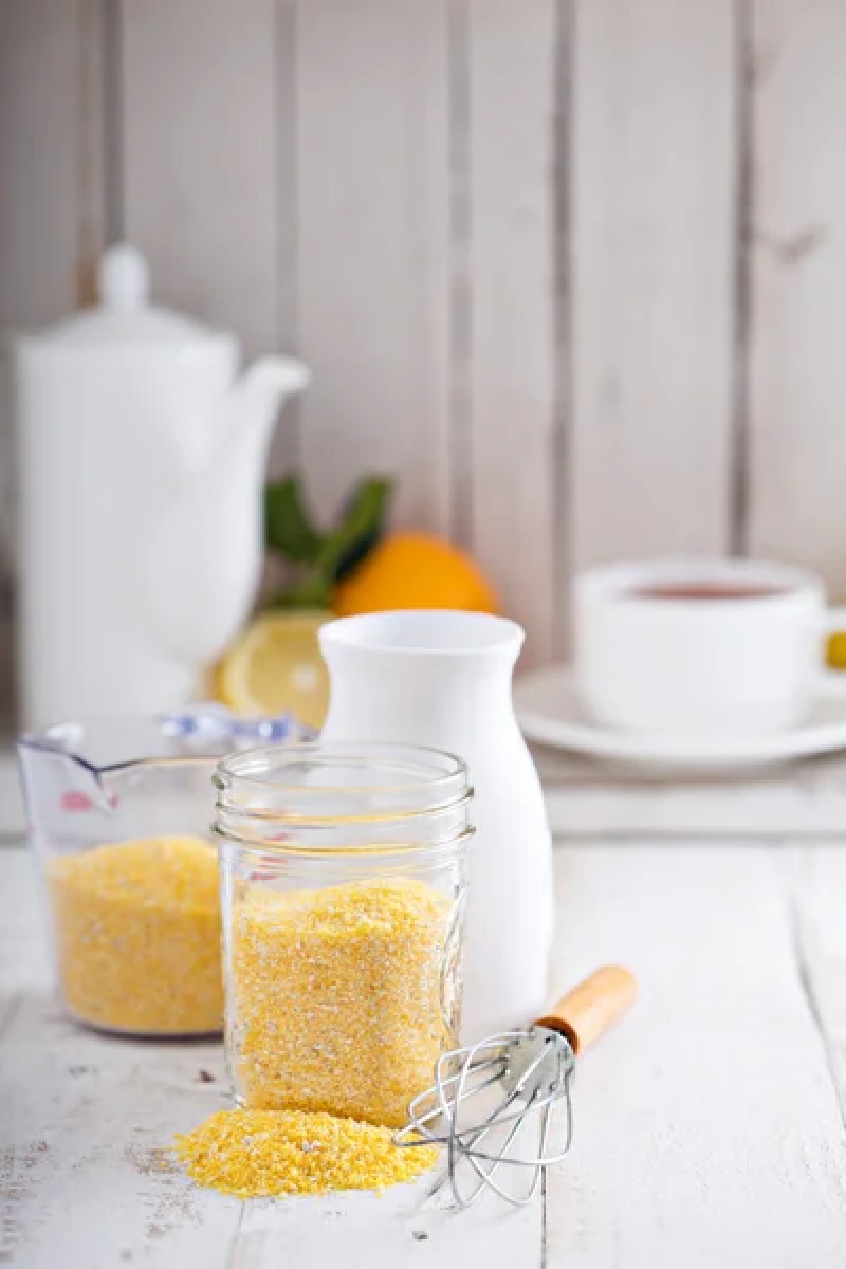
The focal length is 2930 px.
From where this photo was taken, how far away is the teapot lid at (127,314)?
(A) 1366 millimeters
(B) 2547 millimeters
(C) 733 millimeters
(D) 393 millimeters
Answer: A
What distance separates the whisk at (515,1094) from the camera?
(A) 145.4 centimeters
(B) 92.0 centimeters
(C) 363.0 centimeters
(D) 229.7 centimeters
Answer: B
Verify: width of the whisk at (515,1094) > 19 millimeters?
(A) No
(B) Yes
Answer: B
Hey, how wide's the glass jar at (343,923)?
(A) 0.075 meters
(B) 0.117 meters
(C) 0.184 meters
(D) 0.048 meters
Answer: A
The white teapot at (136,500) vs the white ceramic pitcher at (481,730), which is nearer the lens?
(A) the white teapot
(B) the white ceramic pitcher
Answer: B
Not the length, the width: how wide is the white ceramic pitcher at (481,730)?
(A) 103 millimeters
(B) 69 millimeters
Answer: B
